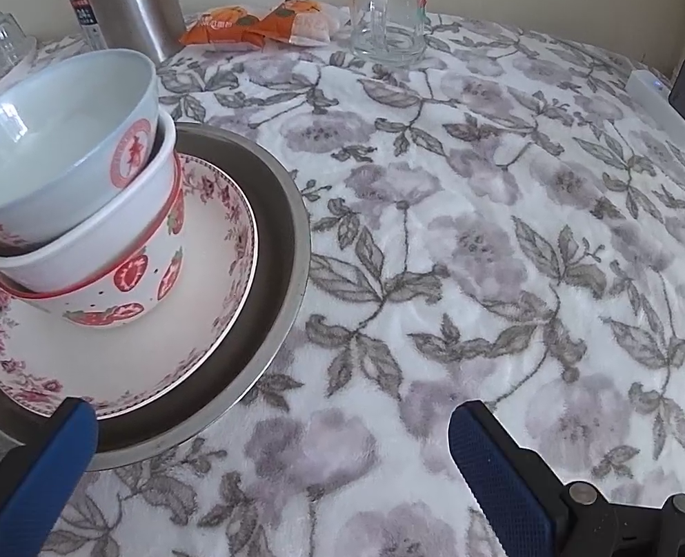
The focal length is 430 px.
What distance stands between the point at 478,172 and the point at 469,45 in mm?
229

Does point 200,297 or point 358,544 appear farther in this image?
point 200,297

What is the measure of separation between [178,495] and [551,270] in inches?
10.60

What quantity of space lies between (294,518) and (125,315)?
5.30 inches

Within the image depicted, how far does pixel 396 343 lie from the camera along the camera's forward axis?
0.242m

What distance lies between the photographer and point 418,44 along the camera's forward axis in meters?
0.391

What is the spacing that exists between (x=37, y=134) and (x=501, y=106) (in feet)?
1.234

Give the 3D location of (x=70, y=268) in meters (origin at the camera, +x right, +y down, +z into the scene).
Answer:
(-0.104, -0.004, 0.139)

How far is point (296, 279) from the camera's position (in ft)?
0.647

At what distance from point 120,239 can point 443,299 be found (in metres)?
0.187

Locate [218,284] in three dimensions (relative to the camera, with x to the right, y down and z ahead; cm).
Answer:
(-6.7, 0.3, 22.3)

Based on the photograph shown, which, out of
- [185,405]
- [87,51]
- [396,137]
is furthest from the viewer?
[87,51]

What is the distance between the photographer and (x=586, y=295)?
0.841ft

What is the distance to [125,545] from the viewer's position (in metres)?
0.174

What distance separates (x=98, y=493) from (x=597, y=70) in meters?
0.652

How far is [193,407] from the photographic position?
16.5cm

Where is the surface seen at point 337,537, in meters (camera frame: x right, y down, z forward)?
(0.002, 0.129, 0.184)

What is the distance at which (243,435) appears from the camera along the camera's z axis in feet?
0.696

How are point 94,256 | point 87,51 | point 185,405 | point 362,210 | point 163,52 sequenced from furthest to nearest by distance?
point 87,51 → point 163,52 → point 362,210 → point 185,405 → point 94,256

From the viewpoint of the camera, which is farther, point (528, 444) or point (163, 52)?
point (163, 52)

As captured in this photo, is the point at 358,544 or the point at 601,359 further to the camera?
the point at 601,359

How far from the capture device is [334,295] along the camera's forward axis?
26.0 cm

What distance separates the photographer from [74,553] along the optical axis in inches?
6.53
